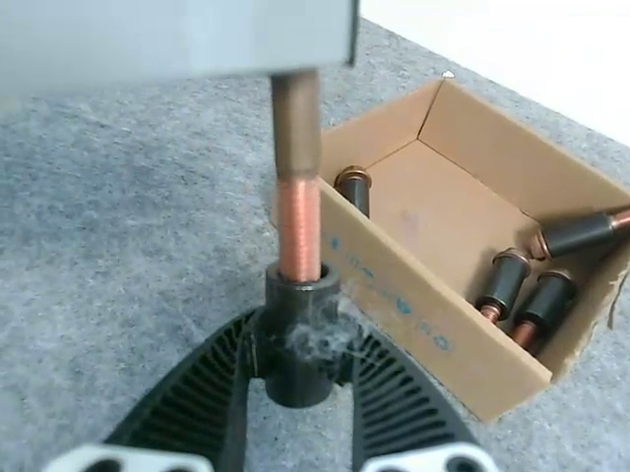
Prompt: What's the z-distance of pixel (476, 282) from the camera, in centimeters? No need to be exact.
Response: Maybe 26 cm.

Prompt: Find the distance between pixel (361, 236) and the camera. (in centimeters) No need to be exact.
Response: Somewhere near 20 cm.

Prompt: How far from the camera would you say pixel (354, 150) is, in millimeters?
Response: Close to 279 mm.

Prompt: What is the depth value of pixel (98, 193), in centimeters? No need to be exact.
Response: Somewhere near 25 cm.

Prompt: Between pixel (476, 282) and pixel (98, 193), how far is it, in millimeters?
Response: It comes to 220 mm.

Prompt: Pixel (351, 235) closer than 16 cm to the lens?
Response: no

